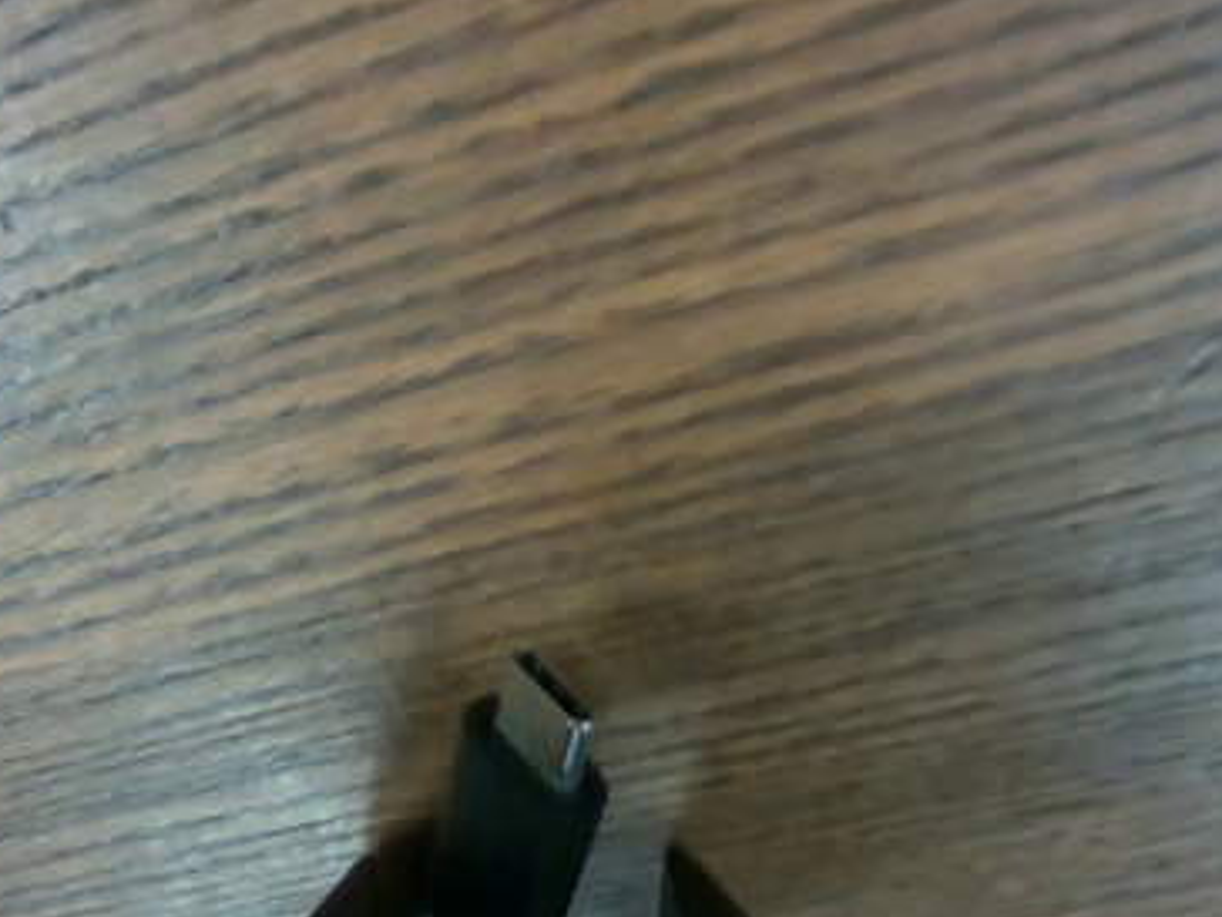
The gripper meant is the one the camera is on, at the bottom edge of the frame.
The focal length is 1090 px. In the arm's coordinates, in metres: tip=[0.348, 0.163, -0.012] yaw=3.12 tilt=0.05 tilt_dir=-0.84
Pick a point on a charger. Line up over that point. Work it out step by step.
Charger: pixel (522, 821)
Going straight down, the gripper lands at: (527, 907)
Error right in the picture ≈ 0.000 m
Error up in the picture ≈ 0.013 m
Picture right, in the arm's axes = (cos(yaw), sin(yaw)) = (cos(3.12), sin(3.12)) = (-1.000, 0.022)
Picture up, in the arm's axes = (-sin(yaw), cos(yaw)) = (-0.022, -1.000)
Move = error right × picture right + error up × picture up = 0.000 × (-1.000, 0.022) + 0.013 × (-0.022, -1.000) = (0.000, -0.013) m
New position = tip + move = (0.348, 0.163) + (0.000, -0.013) = (0.348, 0.150) m
Length of the move = √(0.000² + (-0.013)²) = 0.013 m
Lined up to begin with (within 0.02 m)? 0.013 < 0.02, so yes
